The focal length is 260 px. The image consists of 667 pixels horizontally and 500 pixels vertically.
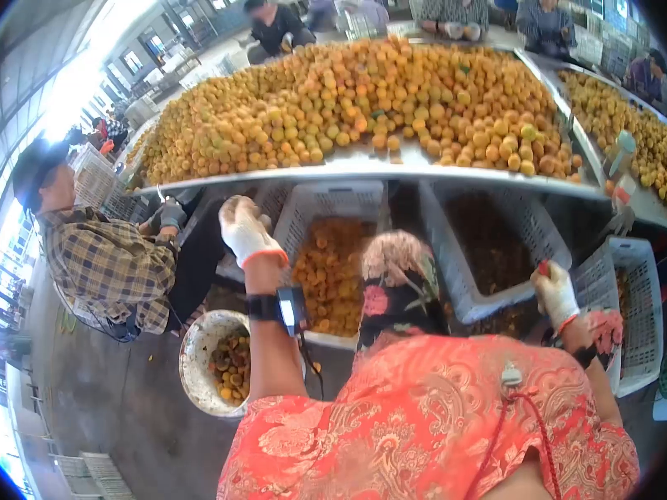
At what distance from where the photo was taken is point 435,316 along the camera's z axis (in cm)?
45.4

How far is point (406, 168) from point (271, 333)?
23.43 inches

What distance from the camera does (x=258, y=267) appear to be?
1.131ft

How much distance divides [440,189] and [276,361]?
638 mm

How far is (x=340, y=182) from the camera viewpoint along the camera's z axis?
33.35 inches

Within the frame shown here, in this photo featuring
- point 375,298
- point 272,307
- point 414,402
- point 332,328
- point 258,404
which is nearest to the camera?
point 414,402

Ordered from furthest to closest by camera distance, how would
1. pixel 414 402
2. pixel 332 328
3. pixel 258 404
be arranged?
pixel 332 328
pixel 258 404
pixel 414 402

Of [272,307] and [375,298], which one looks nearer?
[272,307]

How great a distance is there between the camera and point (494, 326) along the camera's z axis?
28.81 inches

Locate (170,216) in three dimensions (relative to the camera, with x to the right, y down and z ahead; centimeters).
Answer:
(-53.6, -10.9, 71.1)

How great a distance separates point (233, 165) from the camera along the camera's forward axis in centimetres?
83.7

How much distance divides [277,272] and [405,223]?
2.989 ft

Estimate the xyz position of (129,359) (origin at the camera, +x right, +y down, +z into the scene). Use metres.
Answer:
(-1.310, 0.718, 1.140)

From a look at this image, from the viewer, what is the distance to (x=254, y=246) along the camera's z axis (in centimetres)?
34.1

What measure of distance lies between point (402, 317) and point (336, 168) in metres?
0.494

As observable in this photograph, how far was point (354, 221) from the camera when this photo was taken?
104.3 centimetres

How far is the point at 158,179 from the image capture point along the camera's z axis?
40.25 inches

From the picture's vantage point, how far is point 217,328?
0.744m

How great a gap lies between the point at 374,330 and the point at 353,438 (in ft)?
0.900

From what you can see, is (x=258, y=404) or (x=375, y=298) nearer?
(x=258, y=404)

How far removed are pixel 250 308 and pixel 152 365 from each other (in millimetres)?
1346

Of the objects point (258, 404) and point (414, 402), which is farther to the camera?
point (258, 404)

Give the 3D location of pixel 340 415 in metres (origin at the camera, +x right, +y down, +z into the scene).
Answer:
(0.008, 0.165, 0.216)
